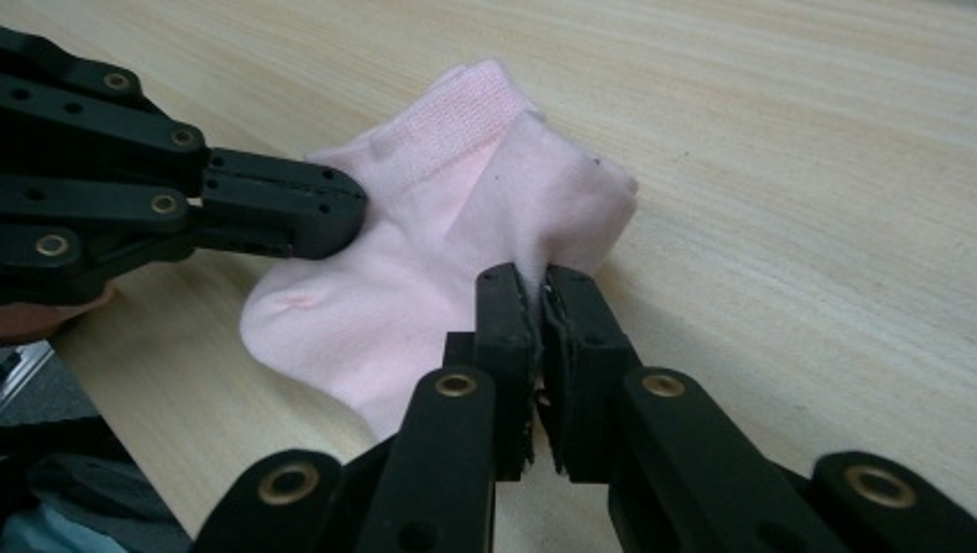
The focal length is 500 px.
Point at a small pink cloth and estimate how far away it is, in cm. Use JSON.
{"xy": [494, 194], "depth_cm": 9.3}
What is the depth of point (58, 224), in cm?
10.6
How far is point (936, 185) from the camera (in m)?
0.117
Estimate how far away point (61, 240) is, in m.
0.104
